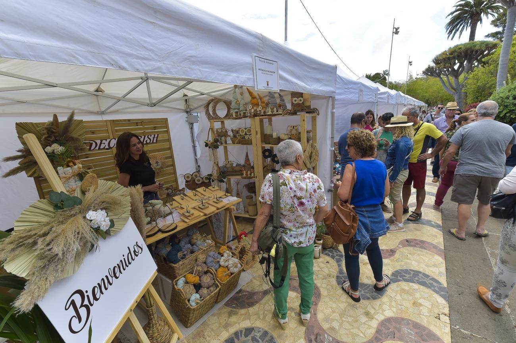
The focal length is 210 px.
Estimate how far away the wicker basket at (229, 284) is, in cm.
212.5
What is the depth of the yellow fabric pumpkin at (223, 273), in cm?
212.3
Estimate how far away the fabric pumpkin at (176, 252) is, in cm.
207.6
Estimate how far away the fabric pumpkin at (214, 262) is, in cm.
221.7
